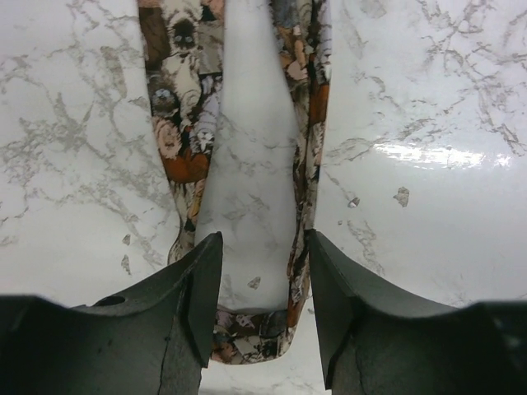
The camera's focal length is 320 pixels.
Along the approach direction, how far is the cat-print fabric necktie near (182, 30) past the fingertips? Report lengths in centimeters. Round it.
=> Close to 8 cm.
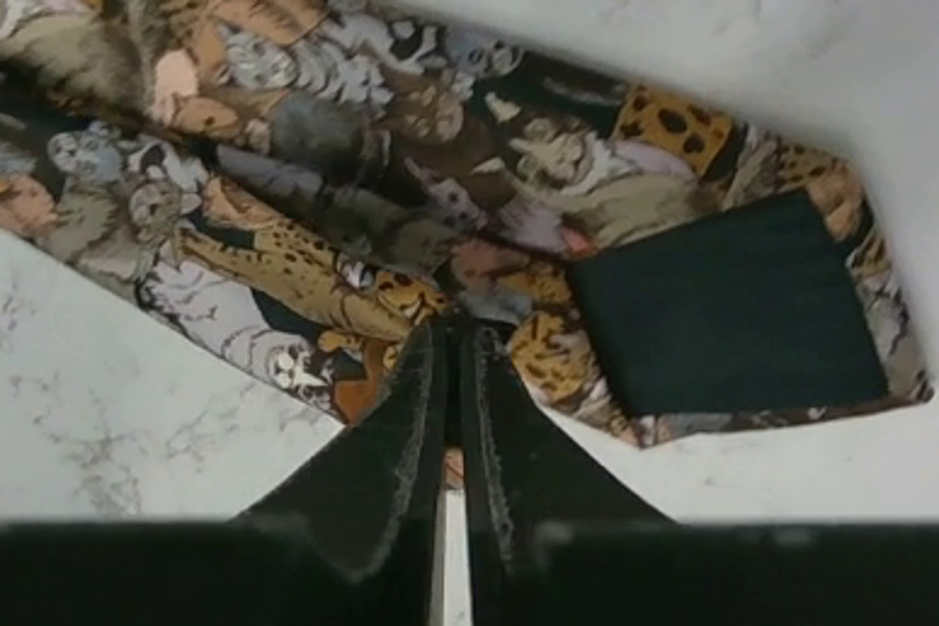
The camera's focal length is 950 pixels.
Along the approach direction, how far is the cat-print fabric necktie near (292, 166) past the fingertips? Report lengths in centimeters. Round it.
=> Close to 4 cm.
